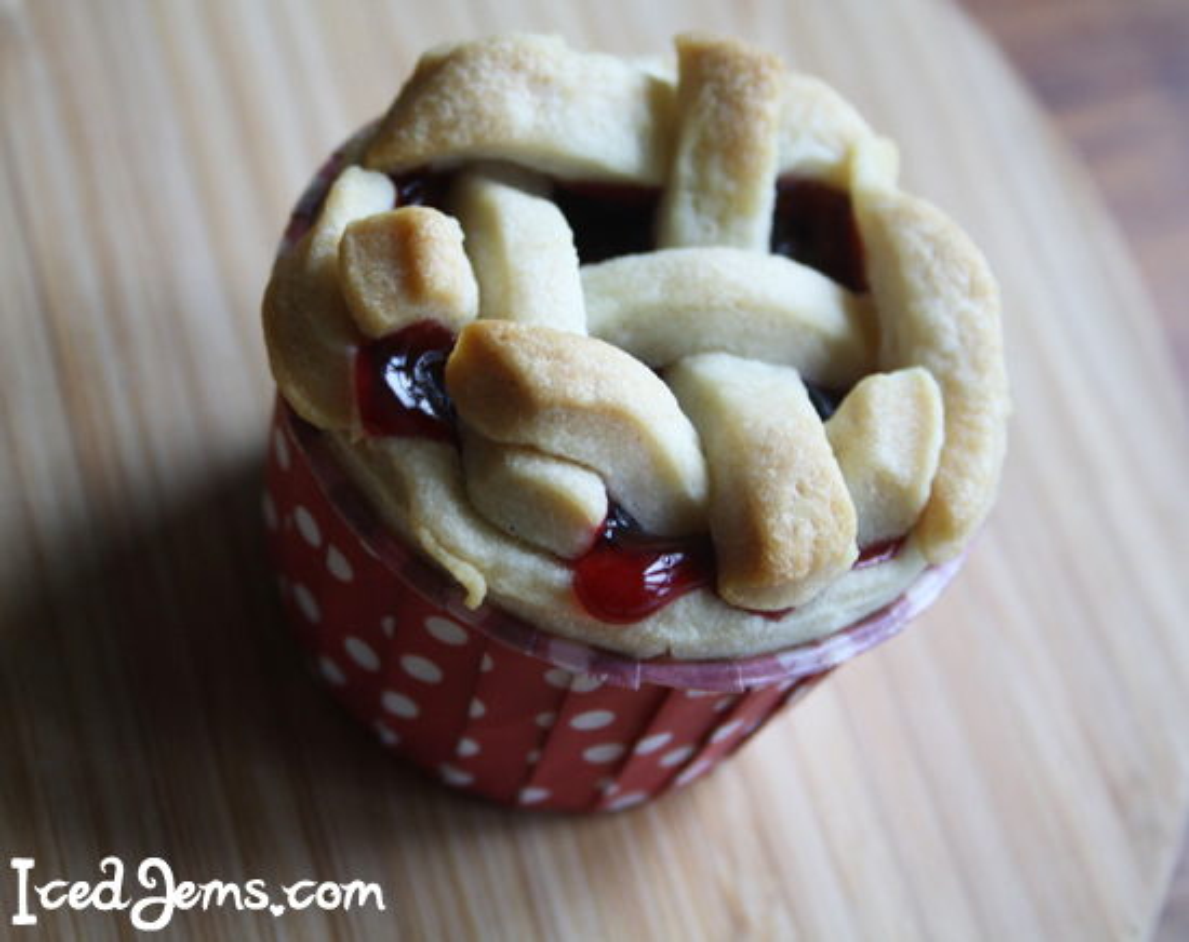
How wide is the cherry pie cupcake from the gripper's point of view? about 6.4 cm
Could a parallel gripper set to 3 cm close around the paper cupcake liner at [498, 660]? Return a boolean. false
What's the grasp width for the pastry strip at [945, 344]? about 1.1 cm
